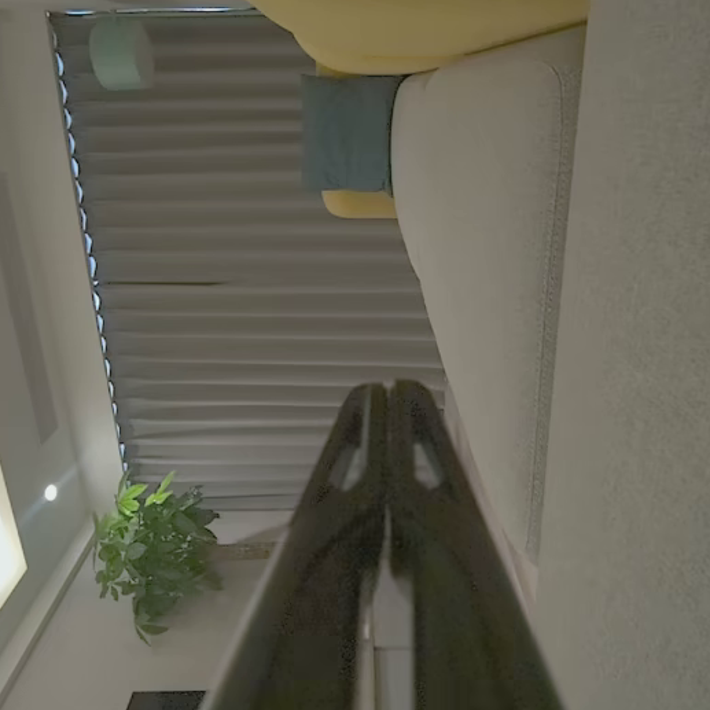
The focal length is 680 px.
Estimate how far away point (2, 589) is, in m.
3.443
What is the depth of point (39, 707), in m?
3.043
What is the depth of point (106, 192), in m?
3.727
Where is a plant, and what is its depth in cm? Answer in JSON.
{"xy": [153, 537], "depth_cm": 354.9}
